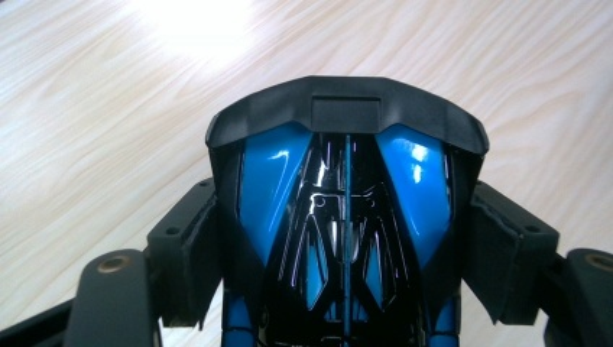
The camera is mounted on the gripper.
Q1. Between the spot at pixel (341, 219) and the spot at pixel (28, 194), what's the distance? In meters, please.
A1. 0.218 m.

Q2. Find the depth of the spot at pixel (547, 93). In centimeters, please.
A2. 20.5 cm.

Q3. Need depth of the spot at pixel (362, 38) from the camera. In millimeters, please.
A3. 227 mm.

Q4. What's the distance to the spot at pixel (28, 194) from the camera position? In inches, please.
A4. 7.6 in.

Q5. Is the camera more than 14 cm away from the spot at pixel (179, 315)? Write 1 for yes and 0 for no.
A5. 0

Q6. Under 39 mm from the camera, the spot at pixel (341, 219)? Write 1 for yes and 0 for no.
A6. 0

